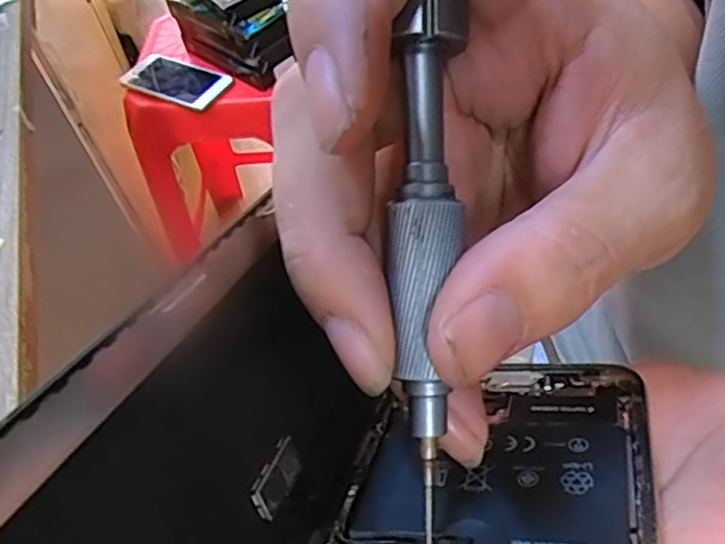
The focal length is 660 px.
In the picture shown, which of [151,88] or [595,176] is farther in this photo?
[151,88]

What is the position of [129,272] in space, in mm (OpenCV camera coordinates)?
(-366, 2, 1072)

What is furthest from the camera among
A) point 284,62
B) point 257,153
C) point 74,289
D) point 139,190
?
point 139,190

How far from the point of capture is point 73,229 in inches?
37.78

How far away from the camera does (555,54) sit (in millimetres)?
138

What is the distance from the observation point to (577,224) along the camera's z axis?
0.124m

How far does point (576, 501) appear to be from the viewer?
0.134 m

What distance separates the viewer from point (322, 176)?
4.80 inches

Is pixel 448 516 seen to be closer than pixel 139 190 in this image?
Yes

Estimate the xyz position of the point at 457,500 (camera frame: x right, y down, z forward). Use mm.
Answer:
(21, 51, 142)

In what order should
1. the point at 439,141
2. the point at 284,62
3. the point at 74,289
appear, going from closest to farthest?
the point at 439,141 < the point at 284,62 < the point at 74,289

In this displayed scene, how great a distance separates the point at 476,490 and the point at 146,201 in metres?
1.709

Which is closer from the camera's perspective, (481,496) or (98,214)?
(481,496)

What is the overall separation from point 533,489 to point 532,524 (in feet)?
0.033

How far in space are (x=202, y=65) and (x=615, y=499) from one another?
3.154 feet

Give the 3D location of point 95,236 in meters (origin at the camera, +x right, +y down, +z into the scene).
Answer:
(-0.385, -0.050, 0.991)

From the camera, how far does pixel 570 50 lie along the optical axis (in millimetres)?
138

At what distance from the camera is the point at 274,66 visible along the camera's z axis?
0.917 m

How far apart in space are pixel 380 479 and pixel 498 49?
0.323ft

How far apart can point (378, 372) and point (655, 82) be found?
89mm

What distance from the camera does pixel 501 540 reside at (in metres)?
0.129

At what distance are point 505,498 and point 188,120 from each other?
0.886 metres

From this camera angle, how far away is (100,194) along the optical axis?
953 millimetres
